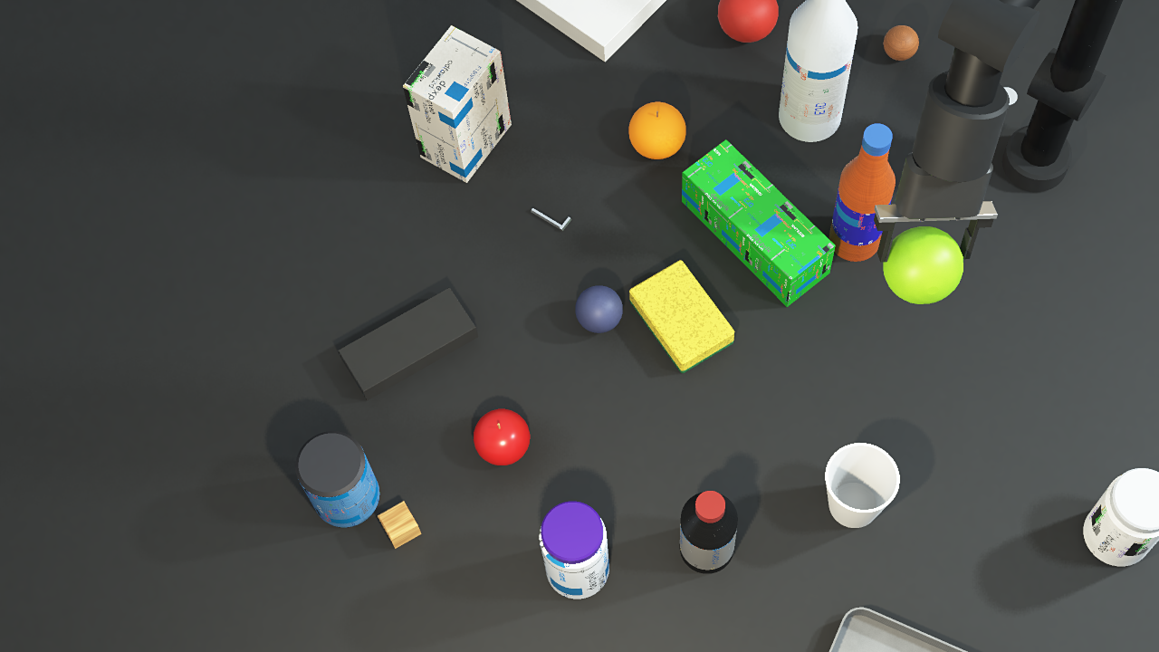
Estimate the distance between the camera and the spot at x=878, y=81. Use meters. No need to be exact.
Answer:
Roughly 2.1 m.
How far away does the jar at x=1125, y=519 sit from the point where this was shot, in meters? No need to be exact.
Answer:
Roughly 1.7 m.
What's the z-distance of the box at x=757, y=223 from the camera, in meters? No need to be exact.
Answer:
Roughly 1.9 m.
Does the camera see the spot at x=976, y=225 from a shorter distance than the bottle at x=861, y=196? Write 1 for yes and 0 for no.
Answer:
1
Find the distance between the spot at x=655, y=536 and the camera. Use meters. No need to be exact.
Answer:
Roughly 1.8 m.
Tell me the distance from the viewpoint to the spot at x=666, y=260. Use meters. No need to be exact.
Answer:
Roughly 2.0 m.
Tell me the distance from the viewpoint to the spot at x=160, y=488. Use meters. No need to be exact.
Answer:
Roughly 1.9 m.
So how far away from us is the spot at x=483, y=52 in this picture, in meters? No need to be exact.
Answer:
Roughly 1.9 m.
